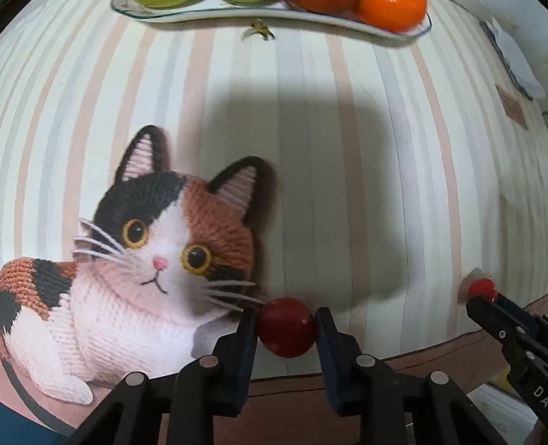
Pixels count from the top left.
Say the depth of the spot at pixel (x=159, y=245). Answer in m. 0.132
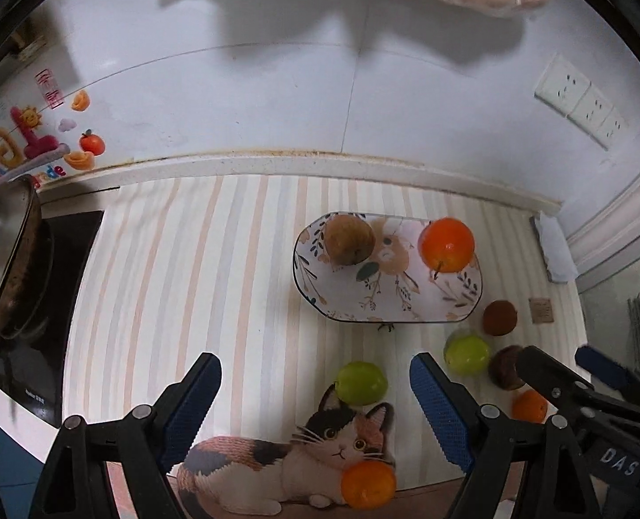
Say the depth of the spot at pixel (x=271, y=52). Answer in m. 0.247
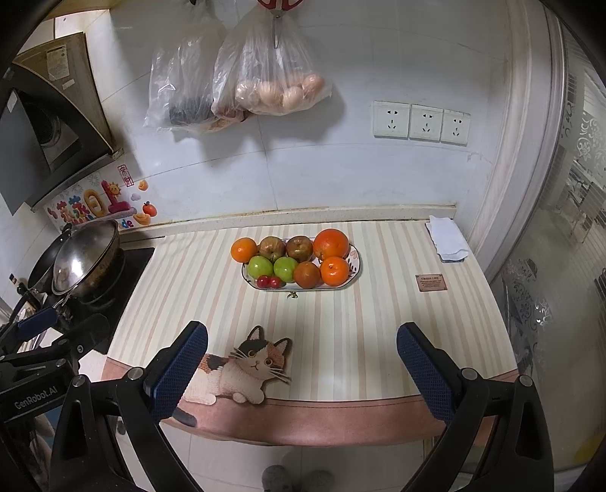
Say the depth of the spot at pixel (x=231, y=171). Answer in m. 0.555
